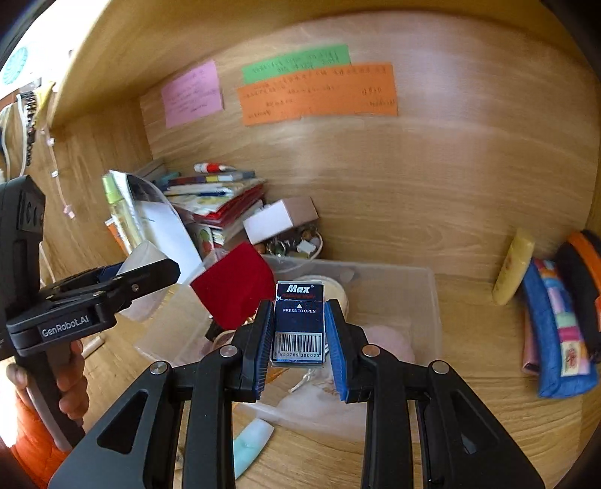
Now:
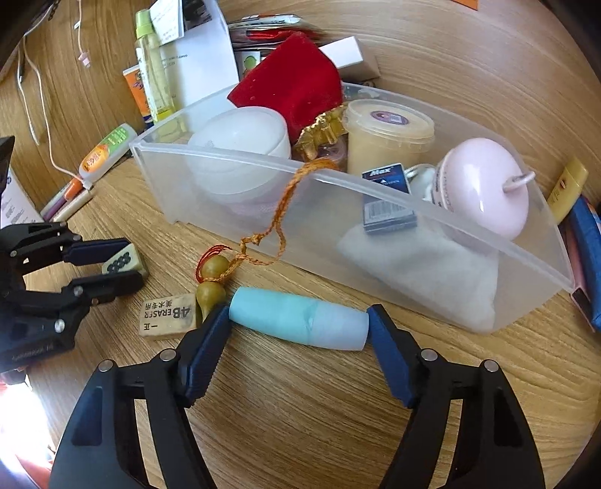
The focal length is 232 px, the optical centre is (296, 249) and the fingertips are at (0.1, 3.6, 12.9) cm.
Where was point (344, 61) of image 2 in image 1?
[278, 227]
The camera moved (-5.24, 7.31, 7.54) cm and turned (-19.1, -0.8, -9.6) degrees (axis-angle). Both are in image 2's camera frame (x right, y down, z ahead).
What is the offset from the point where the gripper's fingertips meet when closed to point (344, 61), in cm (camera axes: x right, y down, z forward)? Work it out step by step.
Same point in image 1: (278, 227)
Lens distortion: too large to triangulate
Depth by eye ≈ 17.4 cm
Right of the camera ≈ 4.8 cm
Down from the camera ≈ -19.1 cm
Offset = (right, down, depth) - fingertips = (4.8, -19.1, 17.4) - (0.1, 3.6, 12.9) = (4.7, -22.7, 4.5) cm
Between the fingers? no
